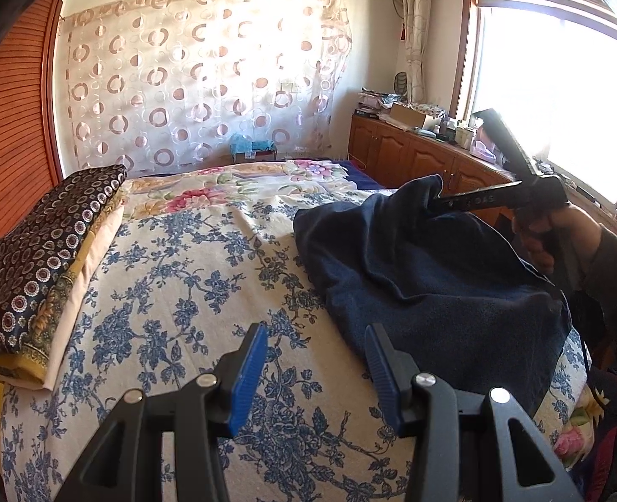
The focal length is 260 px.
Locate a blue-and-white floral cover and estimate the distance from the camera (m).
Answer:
(185, 279), 0.243 m

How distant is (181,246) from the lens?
0.287 metres

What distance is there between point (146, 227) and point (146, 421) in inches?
12.83

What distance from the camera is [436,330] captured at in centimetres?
17.7

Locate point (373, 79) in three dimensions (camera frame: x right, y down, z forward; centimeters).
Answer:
(55.4, -152.8, 189.0)

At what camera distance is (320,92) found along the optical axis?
178.8cm

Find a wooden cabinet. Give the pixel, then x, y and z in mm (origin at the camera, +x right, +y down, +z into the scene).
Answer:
[409, 152], at (672, -669, 1567)

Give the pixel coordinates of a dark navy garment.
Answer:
[426, 288]

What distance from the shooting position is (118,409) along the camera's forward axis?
0.175 ft

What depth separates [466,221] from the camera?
0.273 meters

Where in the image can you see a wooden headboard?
(16, 122)

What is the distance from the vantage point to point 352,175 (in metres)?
1.318

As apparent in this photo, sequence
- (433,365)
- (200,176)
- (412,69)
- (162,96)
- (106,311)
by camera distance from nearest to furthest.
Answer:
(433,365)
(106,311)
(200,176)
(162,96)
(412,69)

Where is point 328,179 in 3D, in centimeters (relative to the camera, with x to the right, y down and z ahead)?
(9.5, -34.7, 123.0)

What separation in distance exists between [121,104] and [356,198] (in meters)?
1.895

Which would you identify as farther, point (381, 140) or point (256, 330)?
point (381, 140)

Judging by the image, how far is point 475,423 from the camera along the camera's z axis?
55 mm

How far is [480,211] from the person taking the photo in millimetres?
1153

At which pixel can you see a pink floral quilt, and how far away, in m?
[244, 186], 1.107 m

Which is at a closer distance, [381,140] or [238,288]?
[238,288]

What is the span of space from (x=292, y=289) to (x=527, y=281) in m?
0.281

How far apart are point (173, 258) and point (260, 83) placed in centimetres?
185.5
